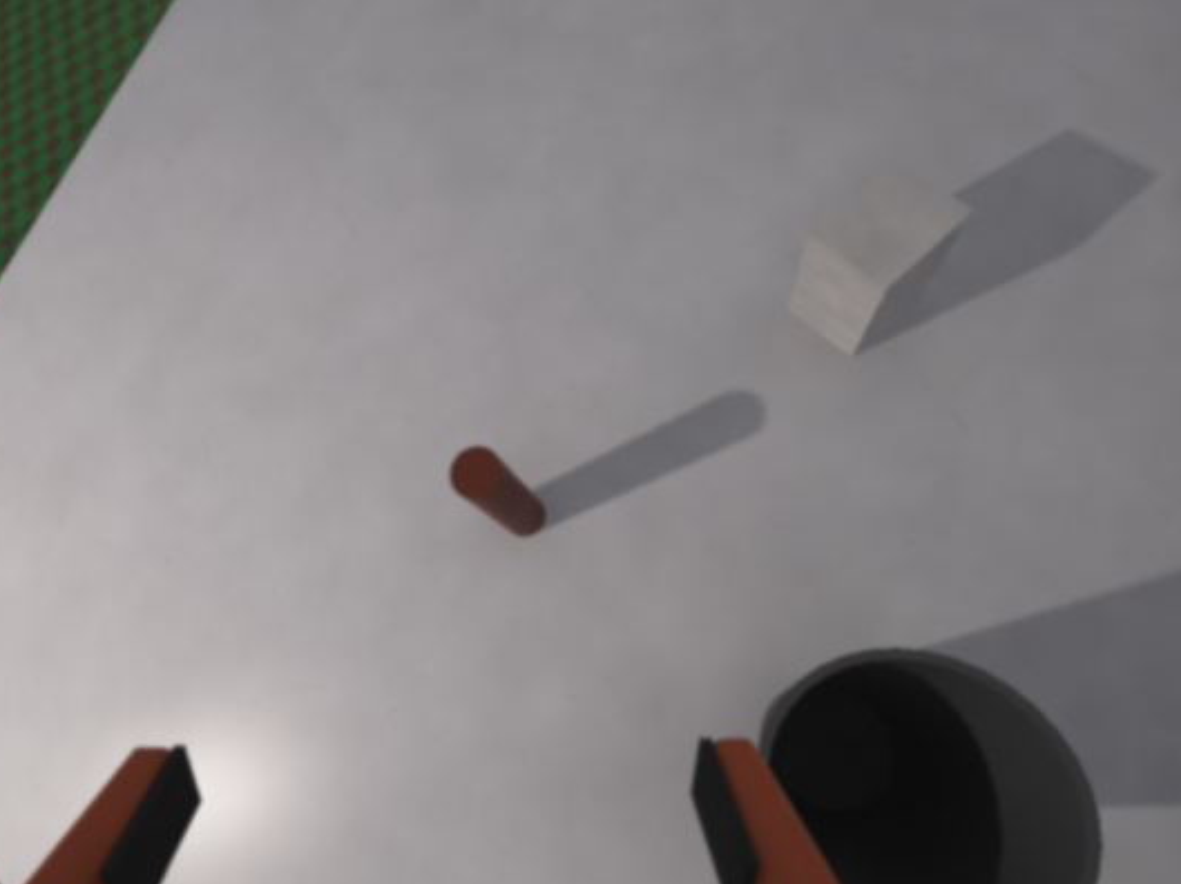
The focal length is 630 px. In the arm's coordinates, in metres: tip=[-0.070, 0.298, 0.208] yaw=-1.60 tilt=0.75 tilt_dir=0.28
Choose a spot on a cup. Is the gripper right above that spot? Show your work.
Cup: pixel (938, 809)
Going straight down, the gripper lands at: (607, 700)
Offset right in the picture ≈ 0.114 m
Offset up in the picture ≈ -0.033 m
Picture right, in the arm's axes = (cos(yaw), sin(yaw)) = (cos(-1.60), sin(-1.60)) = (-0.029, -1.000)
Picture up, in the arm's axes = (-sin(yaw), cos(yaw)) = (1.000, -0.029)
Move = offset right × picture right + offset up × picture up = 0.114 × (-0.029, -1.000) + (-0.033) × (1.000, -0.029) = (-0.036, -0.113) m
New position = tip + move = (-0.070, 0.298) + (-0.036, -0.113) = (-0.106, 0.185) m
Length of the move = √((-0.036)² + (-0.113)²) = 0.119 m
Lined up (within 0.02 m)? 0.119 ≥ 0.02, so no
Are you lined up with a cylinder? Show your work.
Cylinder: pixel (496, 492)
Going straight down, the gripper lands at: (607, 700)
Offset right in the picture ≈ -0.029 m
Offset up in the picture ≈ 0.083 m
Picture right, in the arm's axes = (cos(yaw), sin(yaw)) = (cos(-1.60), sin(-1.60)) = (-0.029, -1.000)
Picture up, in the arm's axes = (-sin(yaw), cos(yaw)) = (1.000, -0.029)
Move = offset right × picture right + offset up × picture up = -0.029 × (-0.029, -1.000) + 0.083 × (1.000, -0.029) = (0.084, 0.027) m
New position = tip + move = (-0.070, 0.298) + (0.084, 0.027) = (0.014, 0.325) m
Length of the move = √(0.084² + 0.027²) = 0.088 m
Lined up (within 0.02 m)? 0.088 ≥ 0.02, so no
